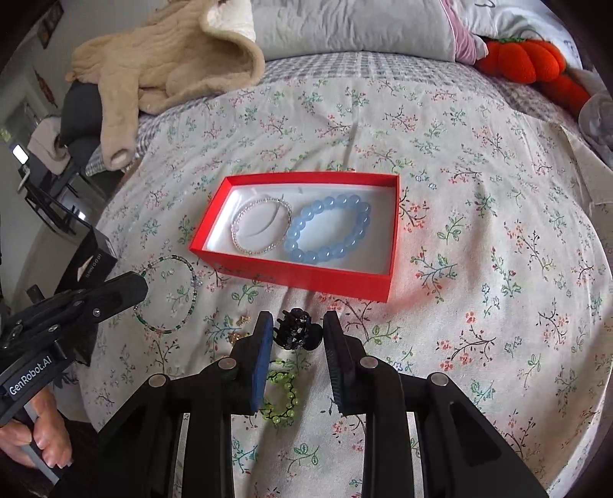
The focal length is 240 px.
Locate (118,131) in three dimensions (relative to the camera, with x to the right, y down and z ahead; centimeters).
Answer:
(-65.1, -45.9, 56.4)

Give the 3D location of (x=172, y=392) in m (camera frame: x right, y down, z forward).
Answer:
(-0.044, 0.047, 0.064)

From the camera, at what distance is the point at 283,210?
0.221 metres

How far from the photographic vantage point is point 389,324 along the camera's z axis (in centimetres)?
17.3

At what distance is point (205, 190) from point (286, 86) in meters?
0.264

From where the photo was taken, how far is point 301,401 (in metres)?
0.163

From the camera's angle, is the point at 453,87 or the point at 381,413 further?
the point at 453,87

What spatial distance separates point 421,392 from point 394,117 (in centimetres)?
38.7

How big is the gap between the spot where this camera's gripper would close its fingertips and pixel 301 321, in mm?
10

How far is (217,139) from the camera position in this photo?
0.427 m

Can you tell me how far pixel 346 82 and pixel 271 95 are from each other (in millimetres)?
147

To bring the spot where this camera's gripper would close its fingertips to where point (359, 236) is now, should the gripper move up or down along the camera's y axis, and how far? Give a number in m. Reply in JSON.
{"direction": "up", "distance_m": 0.054}

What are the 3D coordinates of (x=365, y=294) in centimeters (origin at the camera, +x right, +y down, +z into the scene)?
(5.3, 2.9, 18.3)

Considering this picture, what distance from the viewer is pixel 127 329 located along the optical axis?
9.42 inches

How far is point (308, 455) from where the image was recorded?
5.26 inches

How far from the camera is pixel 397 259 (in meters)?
0.202

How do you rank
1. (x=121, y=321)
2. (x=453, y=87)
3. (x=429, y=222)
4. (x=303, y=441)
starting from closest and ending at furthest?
(x=303, y=441)
(x=429, y=222)
(x=121, y=321)
(x=453, y=87)

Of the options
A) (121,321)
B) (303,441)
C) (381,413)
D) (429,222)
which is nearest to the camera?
(381,413)

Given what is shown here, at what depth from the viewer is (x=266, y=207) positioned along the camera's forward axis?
23.1cm

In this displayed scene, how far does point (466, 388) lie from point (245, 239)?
0.240m

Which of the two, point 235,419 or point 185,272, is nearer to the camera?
point 235,419

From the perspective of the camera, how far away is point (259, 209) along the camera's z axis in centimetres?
23.3

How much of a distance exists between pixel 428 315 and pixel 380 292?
4.8 cm

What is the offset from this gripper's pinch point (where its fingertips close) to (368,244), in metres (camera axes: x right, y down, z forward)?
(0.051, -0.047, 0.044)

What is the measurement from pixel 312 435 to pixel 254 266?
0.146m

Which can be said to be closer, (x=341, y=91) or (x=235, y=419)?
(x=235, y=419)

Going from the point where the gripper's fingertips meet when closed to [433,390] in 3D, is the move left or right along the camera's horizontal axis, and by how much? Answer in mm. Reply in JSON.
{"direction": "right", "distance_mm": 44}
